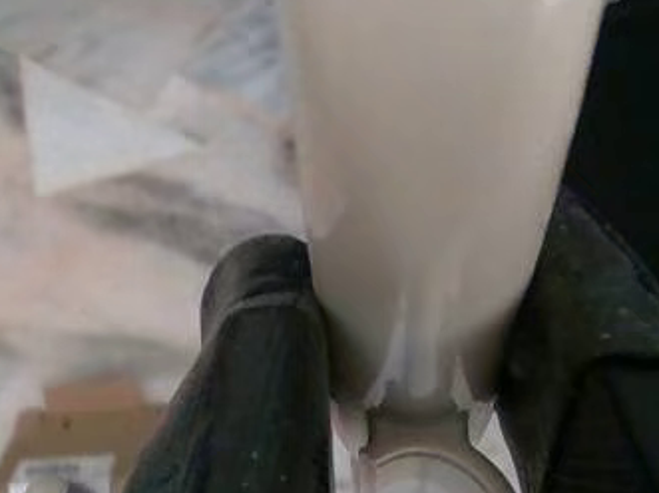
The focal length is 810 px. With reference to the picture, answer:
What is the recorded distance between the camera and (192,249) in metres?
0.928

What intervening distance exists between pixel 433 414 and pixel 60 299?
86.2 cm

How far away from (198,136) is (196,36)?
0.606ft

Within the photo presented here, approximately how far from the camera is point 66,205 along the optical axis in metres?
0.957

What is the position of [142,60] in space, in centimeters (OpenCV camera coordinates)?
(-25.4, -25.2, 109.9)

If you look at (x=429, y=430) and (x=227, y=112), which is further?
(x=227, y=112)

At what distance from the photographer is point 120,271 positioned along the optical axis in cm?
90.8

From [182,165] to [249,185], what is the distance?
9.0cm

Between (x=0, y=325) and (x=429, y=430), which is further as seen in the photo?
(x=0, y=325)

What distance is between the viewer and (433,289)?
0.229ft

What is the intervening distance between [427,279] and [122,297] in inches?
33.73

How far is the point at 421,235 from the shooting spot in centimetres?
6.6

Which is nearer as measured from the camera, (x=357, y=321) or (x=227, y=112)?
(x=357, y=321)

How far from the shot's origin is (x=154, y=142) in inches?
40.02

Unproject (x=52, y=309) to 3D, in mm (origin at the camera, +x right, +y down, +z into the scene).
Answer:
(-305, 69, 880)

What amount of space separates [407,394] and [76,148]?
3.258 feet

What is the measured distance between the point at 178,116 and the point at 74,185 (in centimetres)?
16.3

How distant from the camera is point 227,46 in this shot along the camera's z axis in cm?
111.7

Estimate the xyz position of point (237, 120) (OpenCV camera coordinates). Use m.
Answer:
(-0.118, -0.162, 1.042)

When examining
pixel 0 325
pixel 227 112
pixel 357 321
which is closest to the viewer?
pixel 357 321

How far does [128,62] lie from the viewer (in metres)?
1.096

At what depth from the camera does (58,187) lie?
972 mm

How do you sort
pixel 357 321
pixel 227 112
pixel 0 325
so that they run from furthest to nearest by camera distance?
pixel 227 112
pixel 0 325
pixel 357 321
